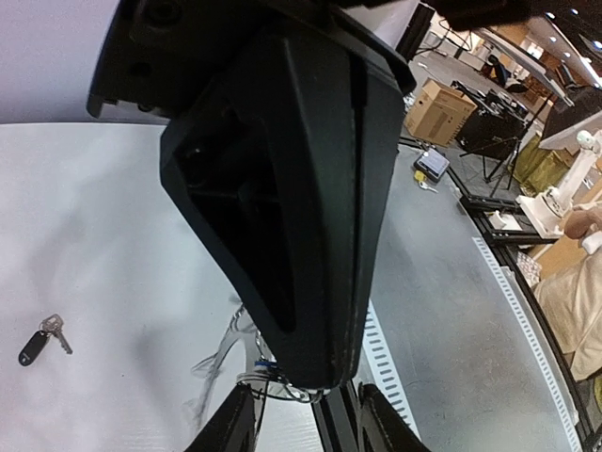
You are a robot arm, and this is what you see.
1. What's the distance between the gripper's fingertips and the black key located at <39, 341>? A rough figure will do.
About 33 cm.
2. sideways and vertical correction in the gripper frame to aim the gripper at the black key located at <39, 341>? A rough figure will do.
Left: 28 cm, down: 13 cm.
